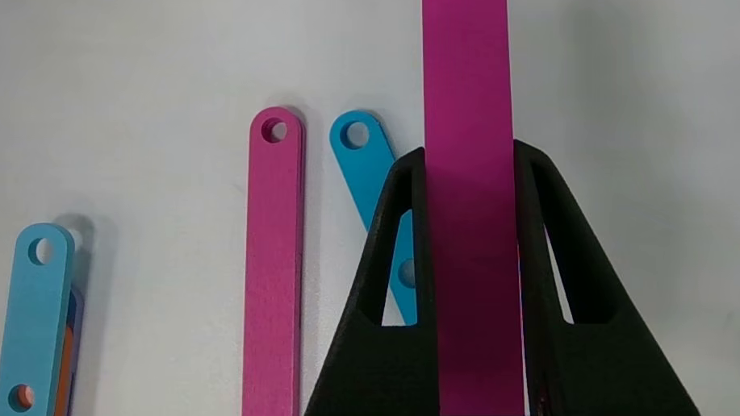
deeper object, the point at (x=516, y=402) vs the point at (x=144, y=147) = The point at (x=144, y=147).
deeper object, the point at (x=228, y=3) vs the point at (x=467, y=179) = The point at (x=228, y=3).
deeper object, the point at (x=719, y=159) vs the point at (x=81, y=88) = The point at (x=81, y=88).
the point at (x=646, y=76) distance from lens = 16.5 centimeters.
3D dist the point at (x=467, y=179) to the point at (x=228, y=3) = 13.0 centimeters.
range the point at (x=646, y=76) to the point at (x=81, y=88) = 20.6 centimeters.
